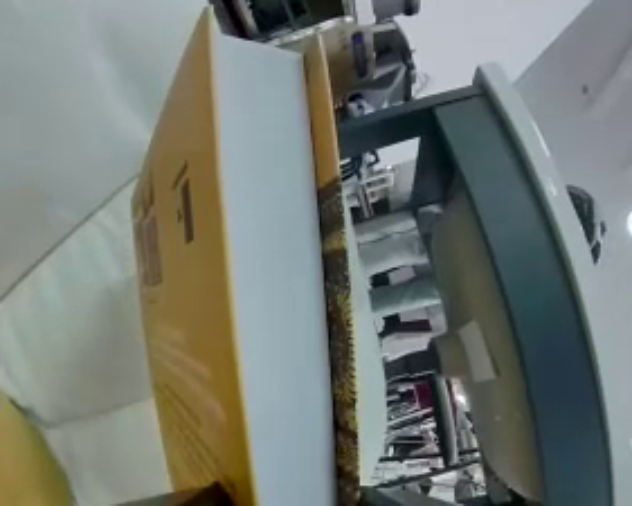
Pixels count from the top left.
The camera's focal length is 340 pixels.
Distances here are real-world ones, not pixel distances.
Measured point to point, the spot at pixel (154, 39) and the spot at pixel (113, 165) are 10 cm apart.
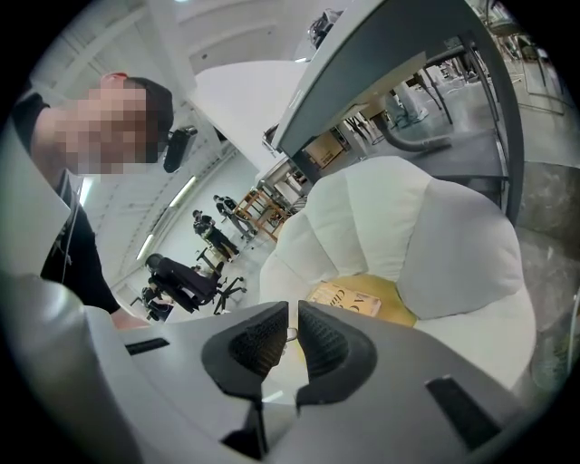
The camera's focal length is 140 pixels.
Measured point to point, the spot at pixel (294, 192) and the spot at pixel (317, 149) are 77 cm apart.
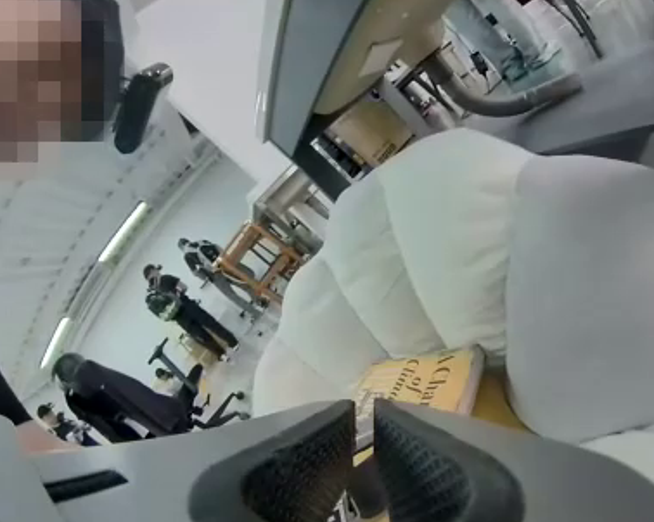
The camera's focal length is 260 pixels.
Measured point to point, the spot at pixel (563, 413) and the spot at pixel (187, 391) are 194 cm apart.
